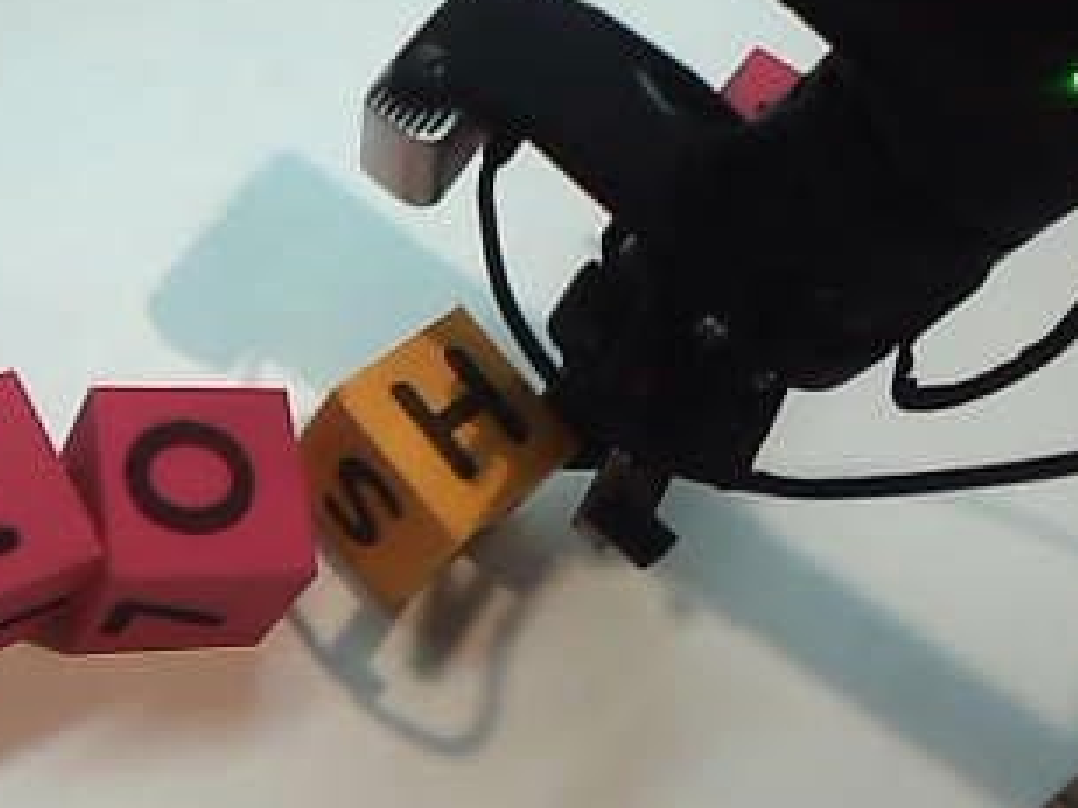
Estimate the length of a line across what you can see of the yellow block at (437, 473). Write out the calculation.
Actual size ≈ 4.7 cm
Edge pixels: (355, 378), (483, 526)
Apparent size = √((483 − 355)² + (526 − 378)²) = 196 px
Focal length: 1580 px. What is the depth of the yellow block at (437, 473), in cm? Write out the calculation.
Distance from the camera = focal length × actual size / apparent size = 1580 × 4.7 / 196 = 37.9 cm
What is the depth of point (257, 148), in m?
0.493
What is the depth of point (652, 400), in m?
0.365
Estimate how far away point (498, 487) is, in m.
0.386
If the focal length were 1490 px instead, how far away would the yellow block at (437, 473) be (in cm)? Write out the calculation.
Distance from the camera = focal length × actual size / apparent size = 1490 × 4.7 / 196 = 35.7 cm
